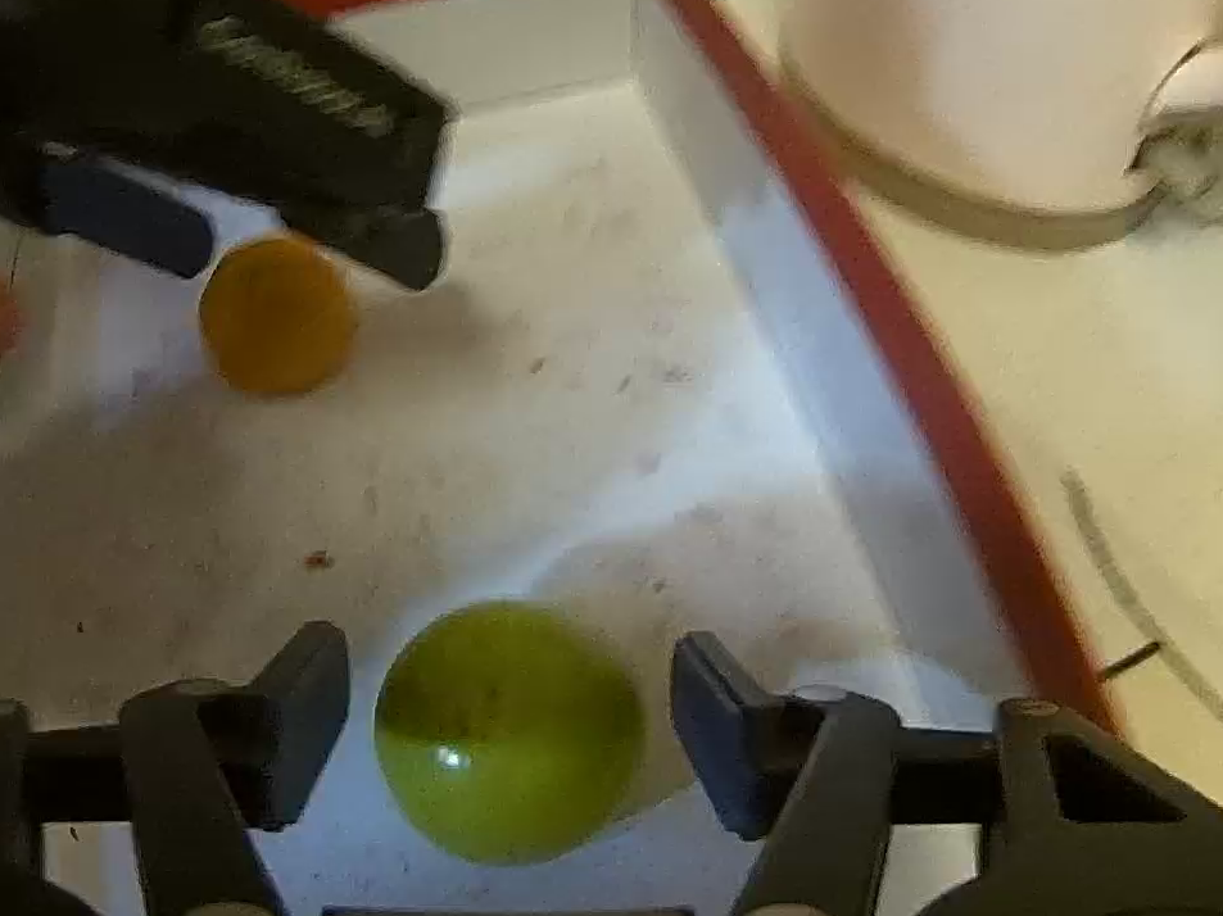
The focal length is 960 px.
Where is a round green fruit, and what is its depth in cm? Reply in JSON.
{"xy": [506, 721], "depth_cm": 14.8}
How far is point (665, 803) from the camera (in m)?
0.178
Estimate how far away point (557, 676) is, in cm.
15.3
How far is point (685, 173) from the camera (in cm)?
27.0
